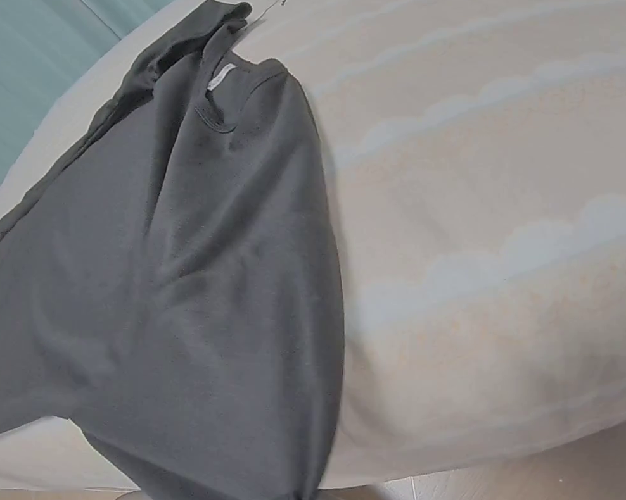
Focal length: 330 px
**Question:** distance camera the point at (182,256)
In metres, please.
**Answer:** Somewhere near 0.143 metres.

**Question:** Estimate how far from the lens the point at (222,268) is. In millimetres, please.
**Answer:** The point at (222,268) sits about 137 millimetres away.

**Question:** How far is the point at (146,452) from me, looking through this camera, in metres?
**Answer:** Maybe 0.114 metres.

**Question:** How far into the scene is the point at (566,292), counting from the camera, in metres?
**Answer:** Close to 0.091 metres.

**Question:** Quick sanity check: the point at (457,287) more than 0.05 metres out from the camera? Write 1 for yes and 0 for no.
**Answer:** 1

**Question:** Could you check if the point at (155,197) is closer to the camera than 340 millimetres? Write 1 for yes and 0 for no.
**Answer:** 1

